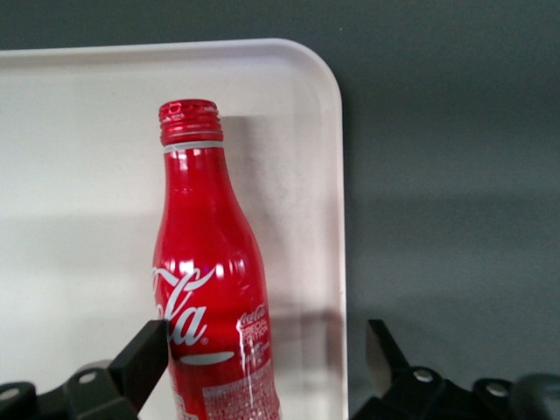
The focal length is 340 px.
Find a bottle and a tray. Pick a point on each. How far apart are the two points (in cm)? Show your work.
Bottle: pixel (208, 270), depth ≈ 13.6 cm
Tray: pixel (82, 179), depth ≈ 18.9 cm
Gap in the image plane ≈ 9.3 cm
Depth gap = 18.9 − 13.6 = 5.3 cm
Total distance = √(gap in the image plane² + depth gap²) = √(9.3² + 5.3²) = 10.7 cm
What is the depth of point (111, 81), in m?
0.18
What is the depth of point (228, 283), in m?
0.14
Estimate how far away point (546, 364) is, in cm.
19.5
